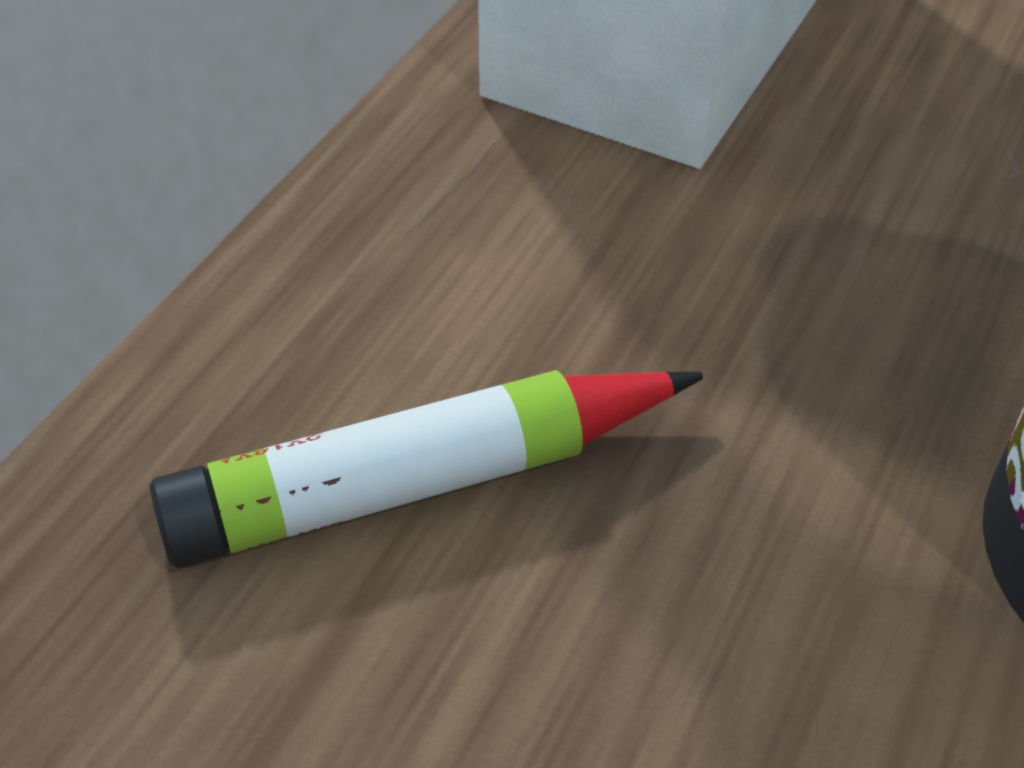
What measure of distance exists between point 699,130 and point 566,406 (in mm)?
87

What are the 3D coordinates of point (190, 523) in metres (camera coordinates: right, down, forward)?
(-0.052, 0.022, 0.215)

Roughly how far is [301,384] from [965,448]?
123 mm

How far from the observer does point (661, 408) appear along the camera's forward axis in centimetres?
24.9

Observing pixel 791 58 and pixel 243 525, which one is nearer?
pixel 243 525

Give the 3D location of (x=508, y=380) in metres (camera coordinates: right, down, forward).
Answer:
(-0.001, -0.001, 0.253)

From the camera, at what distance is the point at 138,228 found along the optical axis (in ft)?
2.78

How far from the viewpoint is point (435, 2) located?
3.628 ft

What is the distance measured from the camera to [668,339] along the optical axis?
0.856ft

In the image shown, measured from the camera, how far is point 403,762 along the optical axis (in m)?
0.20

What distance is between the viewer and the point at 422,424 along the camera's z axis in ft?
0.74

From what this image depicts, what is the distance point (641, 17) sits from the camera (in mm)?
274

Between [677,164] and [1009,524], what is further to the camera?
[677,164]

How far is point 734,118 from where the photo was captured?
1.002ft

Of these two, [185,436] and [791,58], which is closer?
[185,436]

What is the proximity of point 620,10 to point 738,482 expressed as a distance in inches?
4.08

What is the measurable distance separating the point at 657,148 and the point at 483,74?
44 mm

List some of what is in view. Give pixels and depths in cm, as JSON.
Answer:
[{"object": "marker", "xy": [394, 460], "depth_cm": 22.3}]
